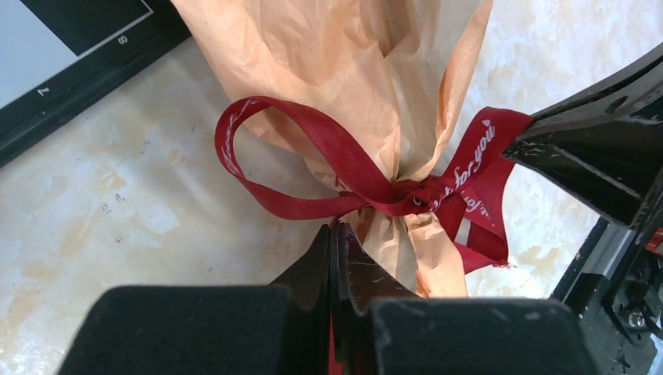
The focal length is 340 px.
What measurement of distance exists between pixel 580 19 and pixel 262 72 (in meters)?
0.334

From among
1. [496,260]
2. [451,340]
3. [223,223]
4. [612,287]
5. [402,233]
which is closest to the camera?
[451,340]

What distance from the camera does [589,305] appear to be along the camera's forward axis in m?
0.299

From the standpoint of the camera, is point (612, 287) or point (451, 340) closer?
point (451, 340)

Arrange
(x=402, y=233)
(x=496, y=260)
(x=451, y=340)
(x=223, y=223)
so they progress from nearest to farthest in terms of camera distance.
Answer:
1. (x=451, y=340)
2. (x=402, y=233)
3. (x=223, y=223)
4. (x=496, y=260)

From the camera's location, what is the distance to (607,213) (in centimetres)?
16.4

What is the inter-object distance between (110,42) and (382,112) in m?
0.116

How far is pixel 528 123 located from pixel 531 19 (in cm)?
16.4

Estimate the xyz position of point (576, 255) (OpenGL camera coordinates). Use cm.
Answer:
(21.4, -6.0, -29.9)

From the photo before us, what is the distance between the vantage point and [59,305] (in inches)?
5.68

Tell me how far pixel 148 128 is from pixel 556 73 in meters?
0.320

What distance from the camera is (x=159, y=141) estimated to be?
0.162 metres

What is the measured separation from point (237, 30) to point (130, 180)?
3.53 inches

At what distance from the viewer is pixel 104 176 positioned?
0.500ft

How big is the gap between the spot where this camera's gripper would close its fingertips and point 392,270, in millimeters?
30

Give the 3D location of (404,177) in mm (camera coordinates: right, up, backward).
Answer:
(31, 4, -153)

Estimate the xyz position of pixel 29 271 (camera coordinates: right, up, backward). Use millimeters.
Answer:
(-129, -35, -140)

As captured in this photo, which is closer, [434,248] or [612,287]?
[434,248]

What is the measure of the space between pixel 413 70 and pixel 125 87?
132 millimetres

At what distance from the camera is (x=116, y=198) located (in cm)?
15.4

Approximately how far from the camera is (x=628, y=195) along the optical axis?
15.2 centimetres

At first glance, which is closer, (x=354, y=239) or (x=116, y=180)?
(x=354, y=239)

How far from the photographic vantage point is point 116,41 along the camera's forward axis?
0.454 feet

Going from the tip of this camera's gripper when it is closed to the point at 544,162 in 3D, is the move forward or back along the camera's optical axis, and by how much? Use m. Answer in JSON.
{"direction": "forward", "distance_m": 0.035}

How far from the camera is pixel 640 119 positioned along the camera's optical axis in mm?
125

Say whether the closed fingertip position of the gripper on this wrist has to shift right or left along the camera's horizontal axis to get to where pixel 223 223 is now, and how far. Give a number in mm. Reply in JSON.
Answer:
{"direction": "left", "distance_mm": 59}

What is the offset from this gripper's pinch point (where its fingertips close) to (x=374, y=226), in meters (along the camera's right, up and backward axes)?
(0.016, 0.002, 0.000)
